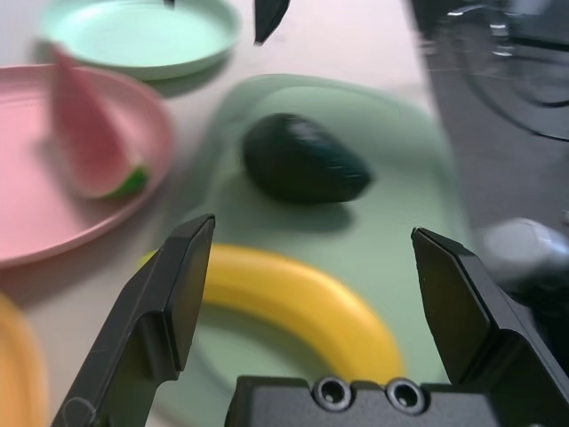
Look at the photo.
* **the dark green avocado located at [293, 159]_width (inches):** 2.3
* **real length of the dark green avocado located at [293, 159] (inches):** 3.2
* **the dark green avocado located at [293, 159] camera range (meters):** 0.229
